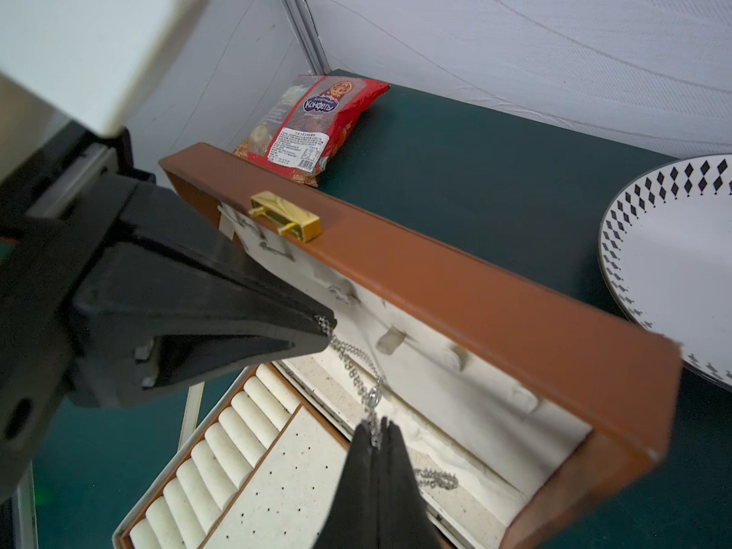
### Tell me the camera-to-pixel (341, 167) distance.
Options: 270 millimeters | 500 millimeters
500 millimeters

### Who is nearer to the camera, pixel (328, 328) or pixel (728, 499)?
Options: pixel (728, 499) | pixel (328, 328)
pixel (328, 328)

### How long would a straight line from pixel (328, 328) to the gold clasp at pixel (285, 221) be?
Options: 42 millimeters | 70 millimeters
42 millimeters

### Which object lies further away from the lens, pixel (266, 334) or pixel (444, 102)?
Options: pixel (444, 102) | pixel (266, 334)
pixel (444, 102)

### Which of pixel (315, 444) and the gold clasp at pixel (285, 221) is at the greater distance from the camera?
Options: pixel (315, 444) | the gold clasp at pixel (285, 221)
pixel (315, 444)

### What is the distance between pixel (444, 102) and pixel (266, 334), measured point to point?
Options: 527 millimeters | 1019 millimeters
527 millimeters

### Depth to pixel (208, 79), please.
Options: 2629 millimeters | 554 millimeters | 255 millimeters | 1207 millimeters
554 millimeters

